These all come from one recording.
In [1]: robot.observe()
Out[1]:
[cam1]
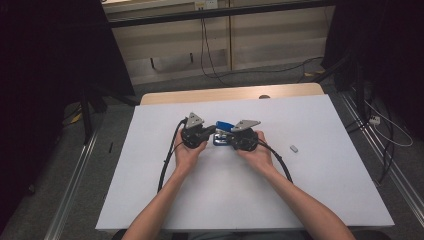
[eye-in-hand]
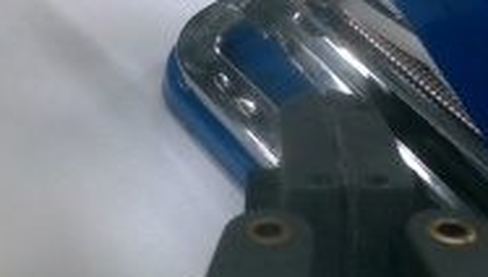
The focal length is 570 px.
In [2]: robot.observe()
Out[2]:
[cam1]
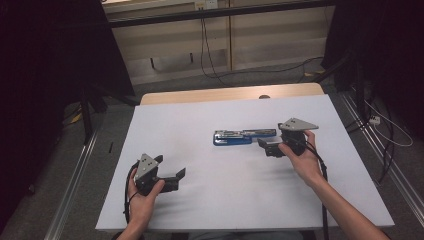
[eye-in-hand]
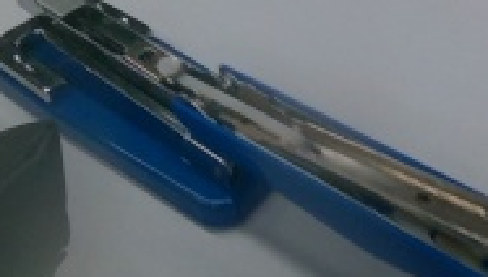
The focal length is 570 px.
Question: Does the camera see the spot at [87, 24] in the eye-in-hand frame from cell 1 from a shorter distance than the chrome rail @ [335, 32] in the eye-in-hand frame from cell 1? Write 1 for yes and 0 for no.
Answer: 0

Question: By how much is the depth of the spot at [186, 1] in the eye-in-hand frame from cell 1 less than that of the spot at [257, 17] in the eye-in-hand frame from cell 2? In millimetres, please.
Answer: 109 millimetres

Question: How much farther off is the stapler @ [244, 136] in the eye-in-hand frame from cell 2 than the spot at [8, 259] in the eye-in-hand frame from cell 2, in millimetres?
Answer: 95 millimetres

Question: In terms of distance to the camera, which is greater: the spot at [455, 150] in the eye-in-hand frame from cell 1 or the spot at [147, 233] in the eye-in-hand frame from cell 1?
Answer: the spot at [147, 233] in the eye-in-hand frame from cell 1

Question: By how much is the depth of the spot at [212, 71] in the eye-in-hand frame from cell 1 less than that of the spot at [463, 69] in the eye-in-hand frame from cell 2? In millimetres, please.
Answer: 110 millimetres

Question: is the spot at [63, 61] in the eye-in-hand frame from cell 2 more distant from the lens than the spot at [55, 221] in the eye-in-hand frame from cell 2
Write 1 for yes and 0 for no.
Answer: 1

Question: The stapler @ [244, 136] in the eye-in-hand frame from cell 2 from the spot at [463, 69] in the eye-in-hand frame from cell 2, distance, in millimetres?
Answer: 116 millimetres

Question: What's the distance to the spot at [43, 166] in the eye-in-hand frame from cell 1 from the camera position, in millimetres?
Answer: 130 millimetres

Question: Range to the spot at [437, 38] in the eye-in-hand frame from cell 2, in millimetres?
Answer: 247 millimetres

